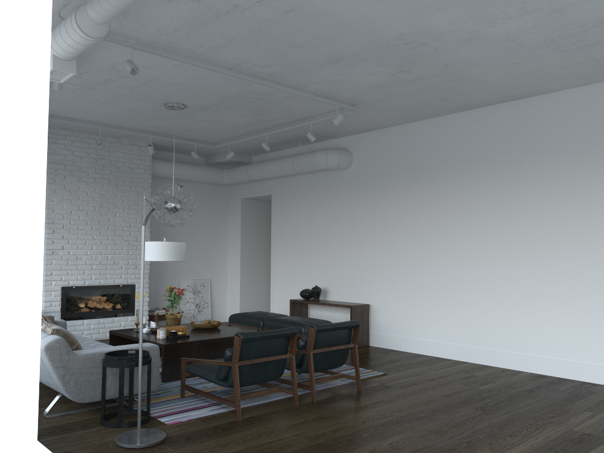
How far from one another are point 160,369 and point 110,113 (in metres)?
3.49

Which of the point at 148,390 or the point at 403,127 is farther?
the point at 403,127

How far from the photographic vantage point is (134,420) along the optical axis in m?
4.33

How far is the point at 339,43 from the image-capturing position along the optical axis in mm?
4764

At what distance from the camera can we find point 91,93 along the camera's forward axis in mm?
6342

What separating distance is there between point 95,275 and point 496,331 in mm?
5909

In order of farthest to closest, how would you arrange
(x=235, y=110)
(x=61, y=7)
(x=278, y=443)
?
(x=235, y=110), (x=61, y=7), (x=278, y=443)

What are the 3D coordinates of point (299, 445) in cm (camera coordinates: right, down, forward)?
(-2, 154, 377)

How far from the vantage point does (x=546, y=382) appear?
18.8 feet

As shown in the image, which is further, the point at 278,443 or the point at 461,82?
the point at 461,82

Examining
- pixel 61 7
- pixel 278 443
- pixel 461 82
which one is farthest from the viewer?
pixel 461 82

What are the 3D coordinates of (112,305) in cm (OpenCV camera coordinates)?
(-301, 126, 852)

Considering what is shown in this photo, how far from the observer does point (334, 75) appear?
5614 mm

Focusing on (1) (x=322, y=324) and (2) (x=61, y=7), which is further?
(1) (x=322, y=324)

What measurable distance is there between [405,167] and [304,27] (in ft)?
11.8

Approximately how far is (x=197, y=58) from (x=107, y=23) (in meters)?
1.72

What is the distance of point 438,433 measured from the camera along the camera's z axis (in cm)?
403

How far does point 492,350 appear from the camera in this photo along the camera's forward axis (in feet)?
21.5

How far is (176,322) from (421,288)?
3.29 m

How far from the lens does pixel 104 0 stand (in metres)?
3.19

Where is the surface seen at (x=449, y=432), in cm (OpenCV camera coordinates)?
(112, 156, 406)

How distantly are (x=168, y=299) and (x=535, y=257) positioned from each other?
439 centimetres

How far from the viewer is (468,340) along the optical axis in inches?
267
